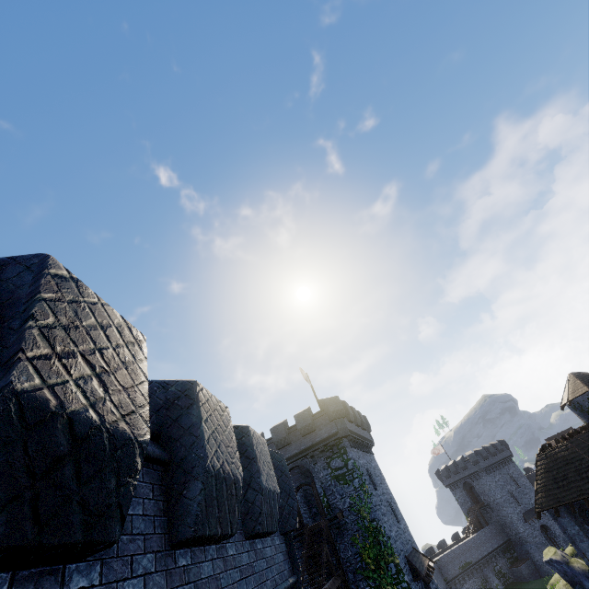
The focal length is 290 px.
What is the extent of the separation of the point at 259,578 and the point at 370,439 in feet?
96.4

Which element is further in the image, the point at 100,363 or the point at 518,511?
the point at 518,511

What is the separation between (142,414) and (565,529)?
112 feet

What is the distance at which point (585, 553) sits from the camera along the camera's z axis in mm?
21297

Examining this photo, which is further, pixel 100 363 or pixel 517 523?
pixel 517 523

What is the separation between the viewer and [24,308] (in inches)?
74.2

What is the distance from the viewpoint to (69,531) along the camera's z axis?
1803 millimetres

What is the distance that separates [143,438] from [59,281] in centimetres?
144

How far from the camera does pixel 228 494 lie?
13.1 ft

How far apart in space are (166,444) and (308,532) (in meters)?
23.2

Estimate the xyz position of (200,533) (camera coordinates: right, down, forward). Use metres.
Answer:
(-1.03, 2.61, 3.22)

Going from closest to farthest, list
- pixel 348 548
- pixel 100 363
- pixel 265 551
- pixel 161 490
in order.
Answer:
pixel 100 363
pixel 161 490
pixel 265 551
pixel 348 548

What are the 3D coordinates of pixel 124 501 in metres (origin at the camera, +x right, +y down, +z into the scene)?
(-1.29, 1.57, 2.24)

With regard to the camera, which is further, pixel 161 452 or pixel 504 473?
pixel 504 473

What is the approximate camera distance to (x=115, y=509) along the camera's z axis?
215 cm

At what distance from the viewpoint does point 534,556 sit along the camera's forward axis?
4656cm

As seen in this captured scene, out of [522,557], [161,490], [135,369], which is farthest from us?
[522,557]

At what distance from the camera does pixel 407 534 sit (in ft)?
82.5

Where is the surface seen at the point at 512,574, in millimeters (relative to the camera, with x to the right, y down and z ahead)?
(34690, 44664, 46938)

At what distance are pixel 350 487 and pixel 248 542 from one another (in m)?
20.5

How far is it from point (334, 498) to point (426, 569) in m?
8.07

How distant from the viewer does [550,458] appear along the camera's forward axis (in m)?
24.2

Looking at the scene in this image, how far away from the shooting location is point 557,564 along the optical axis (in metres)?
22.8
